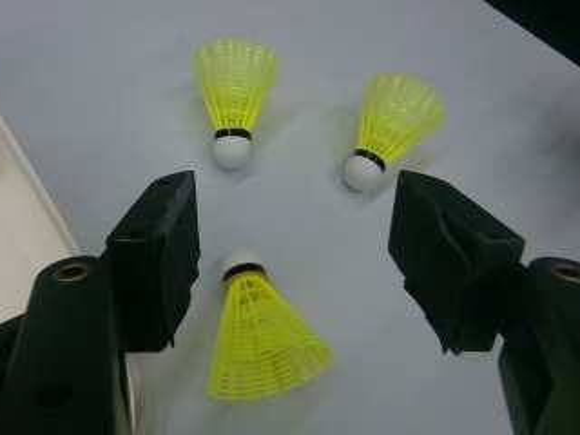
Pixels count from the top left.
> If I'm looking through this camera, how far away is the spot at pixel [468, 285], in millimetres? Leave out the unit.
80
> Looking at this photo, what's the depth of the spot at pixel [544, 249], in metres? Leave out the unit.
0.313
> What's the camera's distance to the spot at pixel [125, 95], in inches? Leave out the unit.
11.7
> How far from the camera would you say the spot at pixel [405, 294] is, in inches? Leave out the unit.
10.6
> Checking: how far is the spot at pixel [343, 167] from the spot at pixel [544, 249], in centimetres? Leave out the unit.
16.9
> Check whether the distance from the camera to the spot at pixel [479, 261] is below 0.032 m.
no
